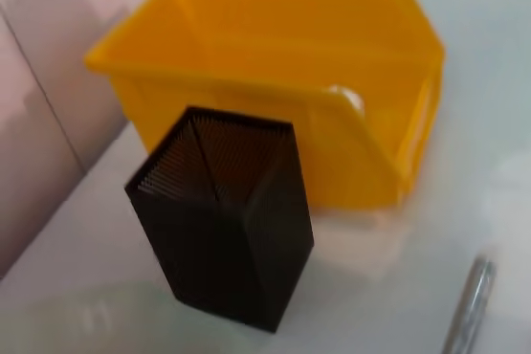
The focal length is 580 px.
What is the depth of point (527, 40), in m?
0.54
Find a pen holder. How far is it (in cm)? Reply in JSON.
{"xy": [225, 225], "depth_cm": 29.6}
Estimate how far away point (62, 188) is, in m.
0.49
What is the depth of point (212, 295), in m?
0.35
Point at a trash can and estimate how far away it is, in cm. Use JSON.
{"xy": [278, 57], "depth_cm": 48.6}
